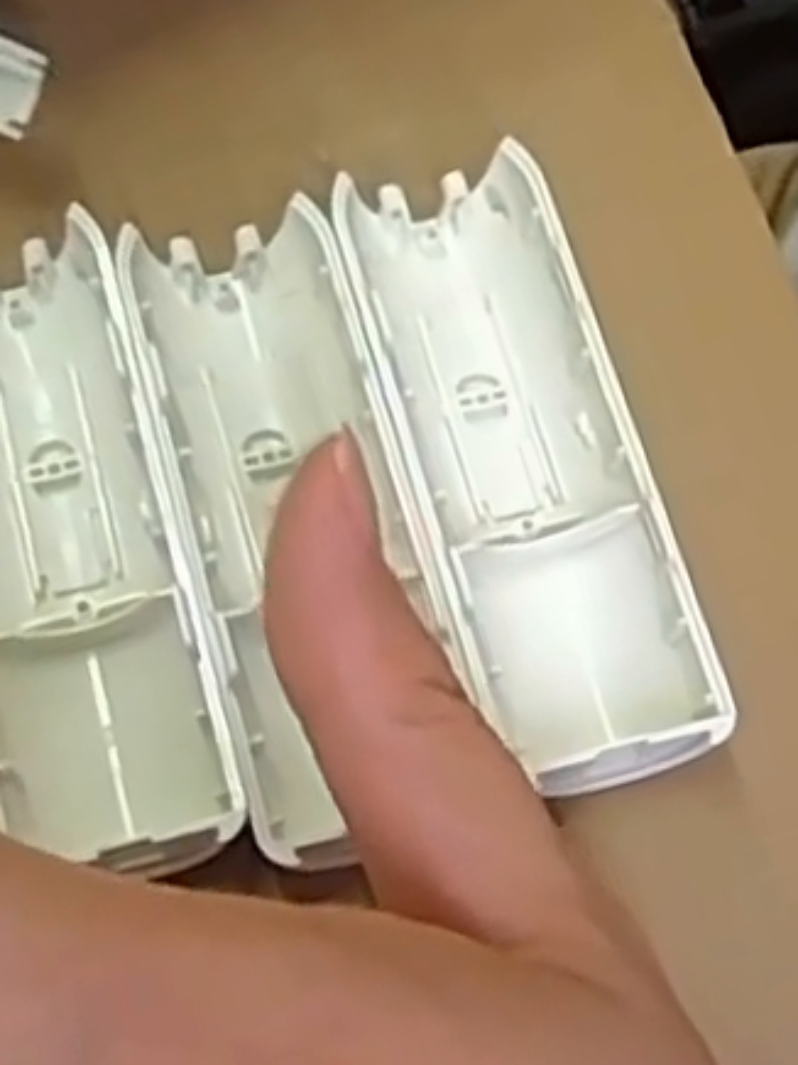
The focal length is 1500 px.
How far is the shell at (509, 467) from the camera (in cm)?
21.8
